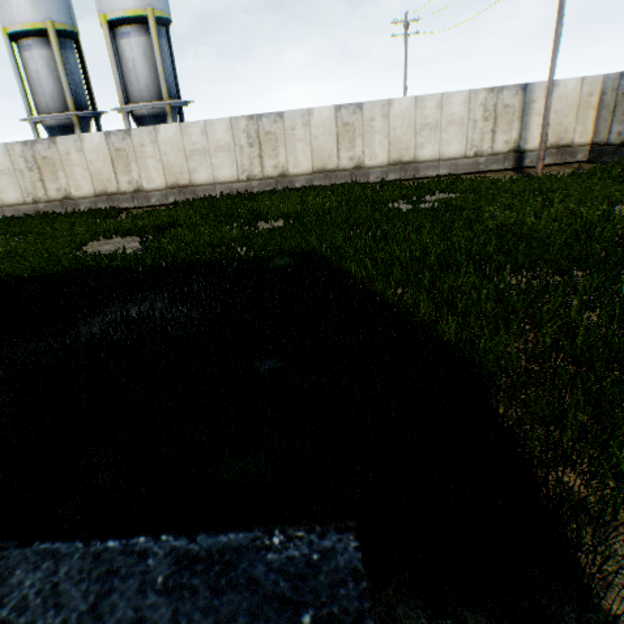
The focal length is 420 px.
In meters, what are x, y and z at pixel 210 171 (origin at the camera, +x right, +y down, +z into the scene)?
(-5.04, -6.93, 20.11)

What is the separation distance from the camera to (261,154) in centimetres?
1997

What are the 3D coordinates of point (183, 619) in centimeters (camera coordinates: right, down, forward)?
(-77, 182, 245)

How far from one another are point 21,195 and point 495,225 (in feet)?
70.9

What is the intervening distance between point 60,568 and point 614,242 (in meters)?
11.0

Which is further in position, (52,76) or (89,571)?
(52,76)

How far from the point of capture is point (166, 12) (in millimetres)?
23081

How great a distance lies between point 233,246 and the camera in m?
12.0

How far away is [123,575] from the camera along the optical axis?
2.70 metres

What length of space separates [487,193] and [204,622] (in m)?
15.8

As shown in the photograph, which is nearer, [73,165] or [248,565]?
[248,565]

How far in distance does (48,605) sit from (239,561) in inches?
47.9

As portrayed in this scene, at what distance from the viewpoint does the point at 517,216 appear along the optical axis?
1150 cm

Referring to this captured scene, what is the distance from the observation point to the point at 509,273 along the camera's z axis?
858 centimetres

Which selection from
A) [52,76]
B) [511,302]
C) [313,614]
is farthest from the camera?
[52,76]

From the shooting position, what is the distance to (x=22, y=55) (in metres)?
22.7

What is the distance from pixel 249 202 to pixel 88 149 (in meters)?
8.90

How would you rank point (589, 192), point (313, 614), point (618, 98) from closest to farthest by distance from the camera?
1. point (313, 614)
2. point (589, 192)
3. point (618, 98)

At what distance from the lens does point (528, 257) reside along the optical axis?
8.96 metres

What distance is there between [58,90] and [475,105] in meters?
23.2

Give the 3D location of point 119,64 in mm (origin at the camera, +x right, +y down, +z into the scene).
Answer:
(-11424, -14653, 23540)

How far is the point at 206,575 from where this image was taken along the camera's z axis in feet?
8.83

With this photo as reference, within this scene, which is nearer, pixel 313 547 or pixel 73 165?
pixel 313 547
